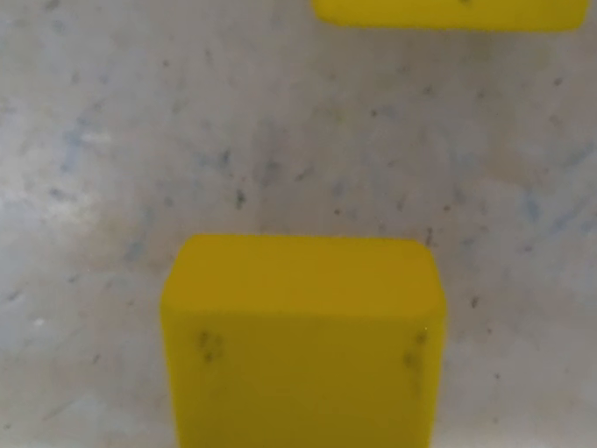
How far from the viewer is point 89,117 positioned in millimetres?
76

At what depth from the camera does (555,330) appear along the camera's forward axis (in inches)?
3.84

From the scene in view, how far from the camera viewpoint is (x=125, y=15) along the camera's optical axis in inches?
2.79

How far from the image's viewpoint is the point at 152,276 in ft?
0.290

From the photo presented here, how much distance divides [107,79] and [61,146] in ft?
0.036

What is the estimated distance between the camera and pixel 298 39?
2.88 inches

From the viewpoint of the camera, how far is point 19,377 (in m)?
0.096

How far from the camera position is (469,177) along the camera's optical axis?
84 millimetres

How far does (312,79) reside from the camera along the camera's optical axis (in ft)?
0.248

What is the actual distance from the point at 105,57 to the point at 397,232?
0.046 metres

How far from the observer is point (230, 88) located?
0.076m

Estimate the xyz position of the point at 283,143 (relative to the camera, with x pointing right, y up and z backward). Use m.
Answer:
(-0.002, 0.010, -0.080)

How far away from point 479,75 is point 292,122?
0.026 metres

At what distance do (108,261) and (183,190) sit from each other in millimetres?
16

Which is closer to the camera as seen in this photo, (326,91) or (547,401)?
(326,91)

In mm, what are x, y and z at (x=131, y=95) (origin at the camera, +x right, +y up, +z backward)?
(-21, 16, -75)

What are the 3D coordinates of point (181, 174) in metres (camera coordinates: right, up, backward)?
(-0.016, 0.006, -0.081)

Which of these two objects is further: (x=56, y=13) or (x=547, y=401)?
(x=547, y=401)
